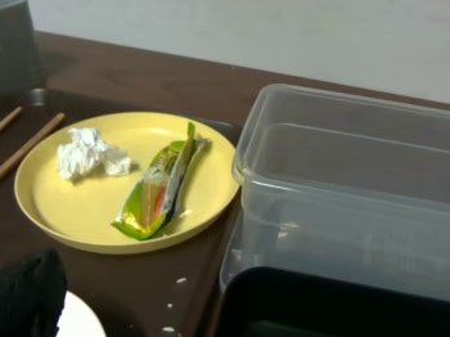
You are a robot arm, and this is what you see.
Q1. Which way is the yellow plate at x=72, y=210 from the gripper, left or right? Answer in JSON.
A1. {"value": "left"}

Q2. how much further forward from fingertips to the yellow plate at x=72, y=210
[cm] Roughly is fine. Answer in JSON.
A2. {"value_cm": 20}

